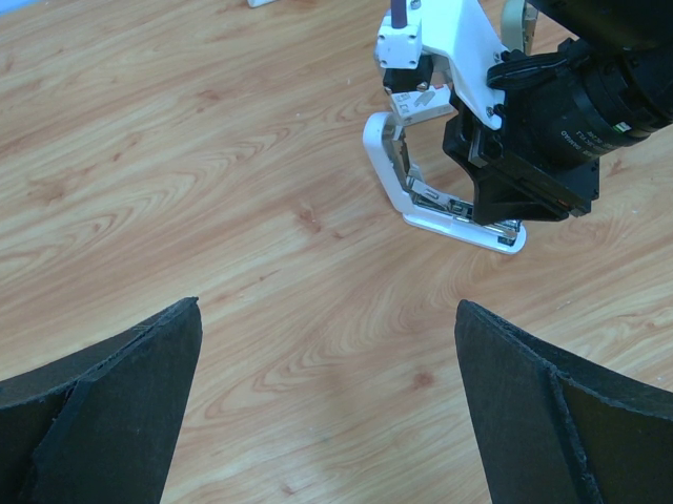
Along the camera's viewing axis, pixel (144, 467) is 0.102 meters out.
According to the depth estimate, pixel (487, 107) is 0.238 meters from the camera.
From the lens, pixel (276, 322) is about 0.380 meters away.
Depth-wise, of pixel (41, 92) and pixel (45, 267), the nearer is pixel (45, 267).
